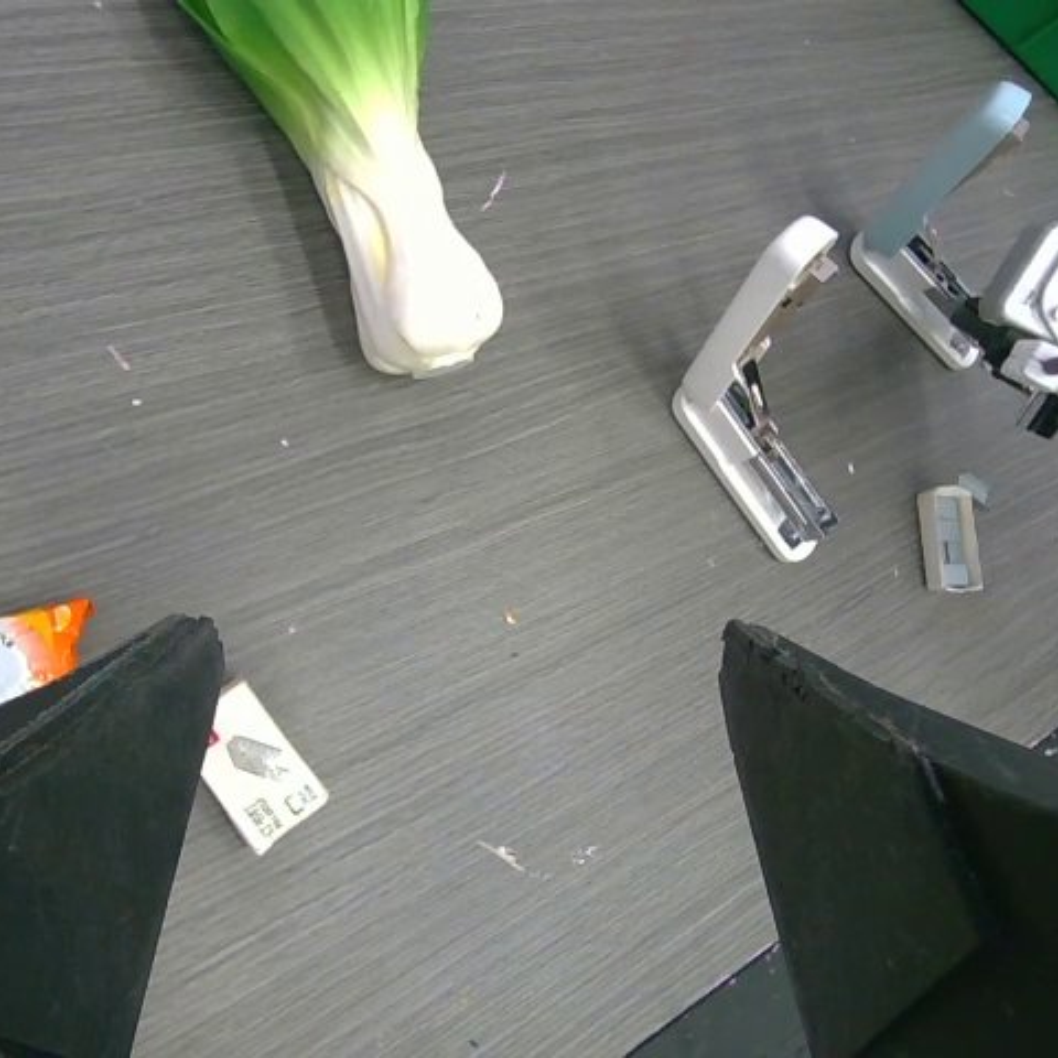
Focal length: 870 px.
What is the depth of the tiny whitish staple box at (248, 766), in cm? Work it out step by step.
Real size ≈ 2.9 cm
Edges: (214, 793), (285, 740)
Apparent size = √((285 - 214)² + (793 - 740)²) = 89 px
Distance = focal length · real size / apparent size = 870 · 2.9 / 89 = 28.3 cm
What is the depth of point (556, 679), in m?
0.373
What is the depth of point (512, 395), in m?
0.386
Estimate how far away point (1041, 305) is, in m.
0.327
